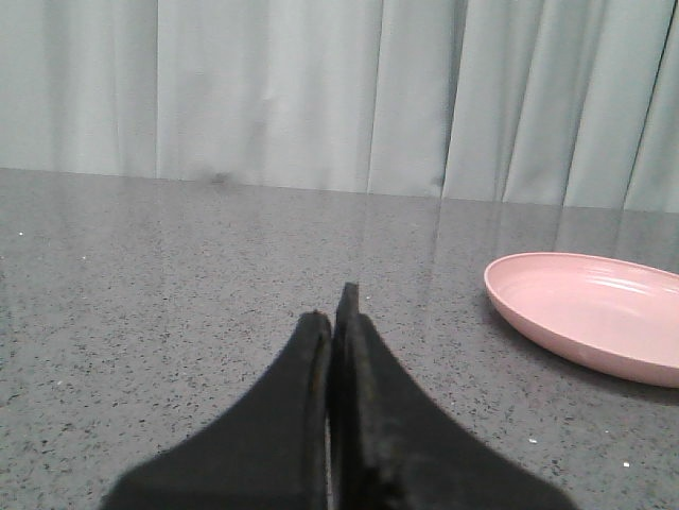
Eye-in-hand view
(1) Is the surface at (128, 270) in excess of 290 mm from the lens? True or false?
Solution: True.
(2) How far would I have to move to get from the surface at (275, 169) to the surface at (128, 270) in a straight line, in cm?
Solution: Around 38.0 cm, point to point.
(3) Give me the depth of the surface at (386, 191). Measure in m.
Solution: 0.809 m from the camera.
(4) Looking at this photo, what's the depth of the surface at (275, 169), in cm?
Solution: Maybe 79.8 cm.
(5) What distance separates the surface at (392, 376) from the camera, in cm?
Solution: I'd estimate 8.9 cm.
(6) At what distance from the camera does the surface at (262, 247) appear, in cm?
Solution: Estimated at 53.5 cm.
